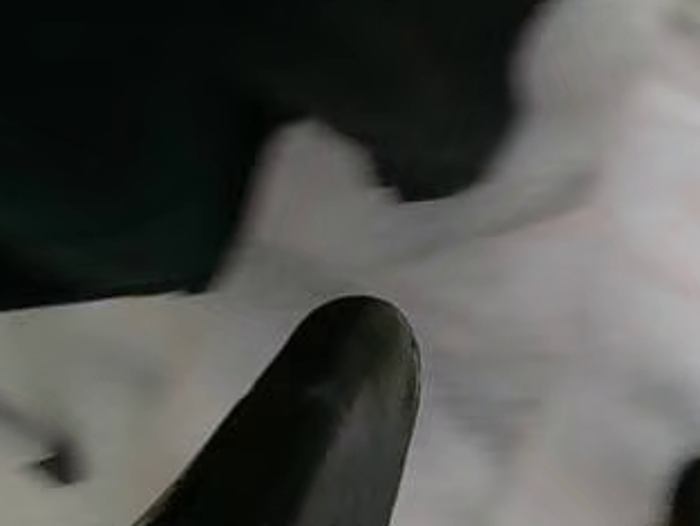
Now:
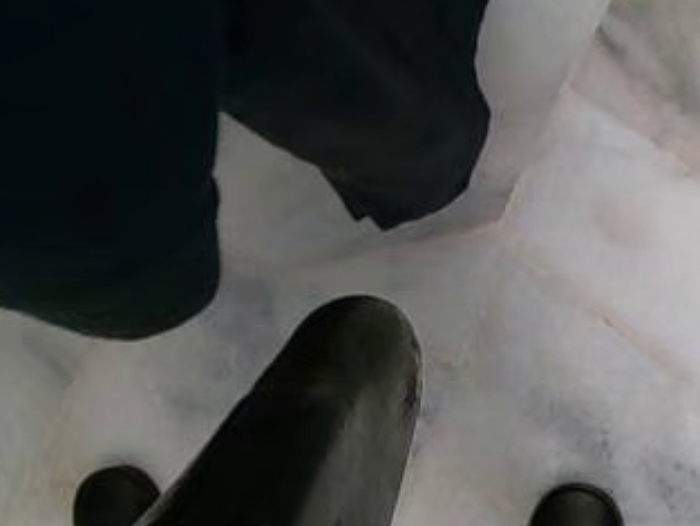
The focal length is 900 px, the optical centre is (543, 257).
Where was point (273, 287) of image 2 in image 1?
[364, 289]
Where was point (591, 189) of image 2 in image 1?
[677, 168]
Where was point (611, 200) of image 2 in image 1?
[698, 178]
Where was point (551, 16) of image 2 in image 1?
[623, 0]
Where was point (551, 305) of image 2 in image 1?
[645, 288]
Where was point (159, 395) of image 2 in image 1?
hidden
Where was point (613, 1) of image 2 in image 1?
out of view
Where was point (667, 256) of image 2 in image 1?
out of view
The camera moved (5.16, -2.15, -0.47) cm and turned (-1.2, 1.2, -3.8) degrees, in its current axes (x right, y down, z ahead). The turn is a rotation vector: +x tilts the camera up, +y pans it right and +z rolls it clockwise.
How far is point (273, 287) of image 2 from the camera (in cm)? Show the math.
Same point in image 1: (364, 289)
Lens distortion: small
With the camera's turn undone = (364, 289) rotated by (1.2, -1.2, 3.8) degrees = (343, 258)
Disparity in x = 343 − 273 = 70 px
Pixels from centre = 343 − 543 = -200 px
Depth = (focal length × move right − pixels from centre × move ahead) / disparity = (900 × 5.16 − (-200) × (-0.47)) / 70 = (4644 − 94) / 70 = 4550 / 70 = 65.0 cm
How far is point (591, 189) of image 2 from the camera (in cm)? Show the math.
Same point in image 1: (677, 168)
Lens distortion: small
With the camera's turn undone = (677, 168) rotated by (1.2, -1.2, 3.8) degrees = (664, 158)
Disparity in x = 664 − 591 = 73 px
Pixels from centre = 664 − 543 = 121 px
Depth = (focal length × move right − pixels from centre × move ahead) / disparity = (900 × 5.16 − 121 × (-0.47)) / 73 = (4644 − (-56.87)) / 73 = 4700.87 / 73 = 64.4 cm
